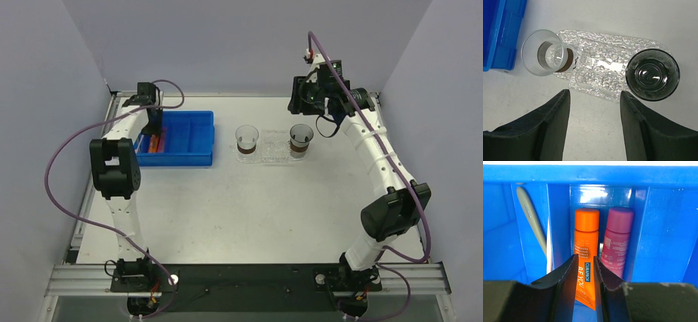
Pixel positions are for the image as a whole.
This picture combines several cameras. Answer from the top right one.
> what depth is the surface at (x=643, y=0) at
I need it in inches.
It's 15.6 in away.
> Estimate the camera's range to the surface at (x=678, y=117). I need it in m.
About 0.387 m.
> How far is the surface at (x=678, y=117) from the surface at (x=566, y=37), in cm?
Just about 30.2 cm.
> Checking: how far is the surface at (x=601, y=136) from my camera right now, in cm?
42.8 cm from the camera.
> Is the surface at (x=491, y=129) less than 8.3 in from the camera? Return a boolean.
false
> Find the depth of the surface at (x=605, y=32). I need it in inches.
16.5 in or so.
